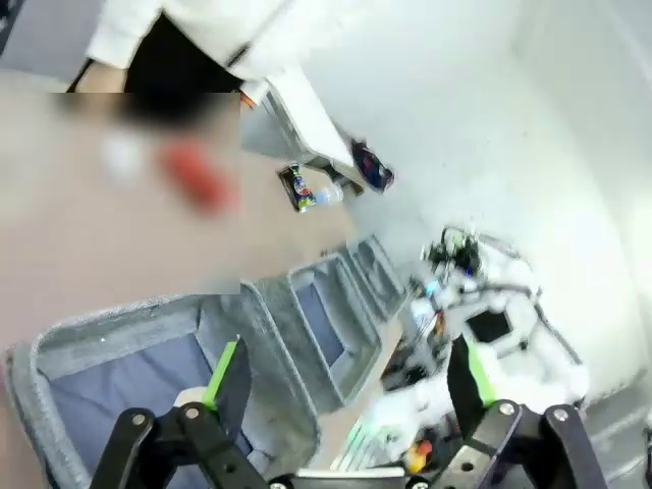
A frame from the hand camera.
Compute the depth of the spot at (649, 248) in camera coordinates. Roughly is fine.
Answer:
235 centimeters
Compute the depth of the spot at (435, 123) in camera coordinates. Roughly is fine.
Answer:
354 centimeters
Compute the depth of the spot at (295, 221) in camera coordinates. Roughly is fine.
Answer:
84 centimeters
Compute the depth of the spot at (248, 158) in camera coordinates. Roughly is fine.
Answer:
77 centimeters
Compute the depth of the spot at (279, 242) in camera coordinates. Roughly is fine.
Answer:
72 centimeters
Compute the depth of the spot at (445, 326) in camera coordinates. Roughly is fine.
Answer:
247 centimeters
